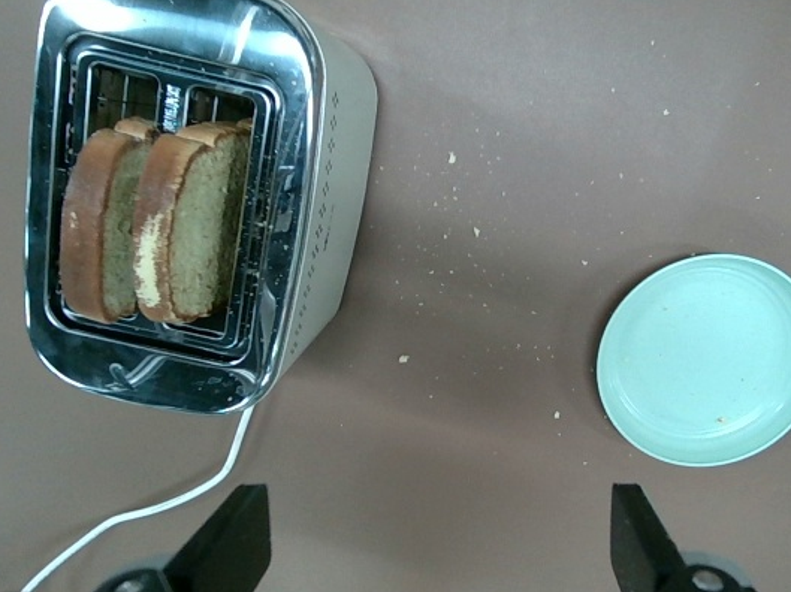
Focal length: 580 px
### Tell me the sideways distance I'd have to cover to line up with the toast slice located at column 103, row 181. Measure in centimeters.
left: 16.8 cm

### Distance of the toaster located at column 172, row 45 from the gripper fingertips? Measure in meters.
around 0.269 m

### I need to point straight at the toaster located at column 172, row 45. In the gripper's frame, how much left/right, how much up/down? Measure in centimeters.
left: 14.8 cm, up: 17.0 cm

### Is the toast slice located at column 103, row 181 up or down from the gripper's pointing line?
up

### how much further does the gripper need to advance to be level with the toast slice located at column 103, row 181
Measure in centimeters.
around 11.7 cm

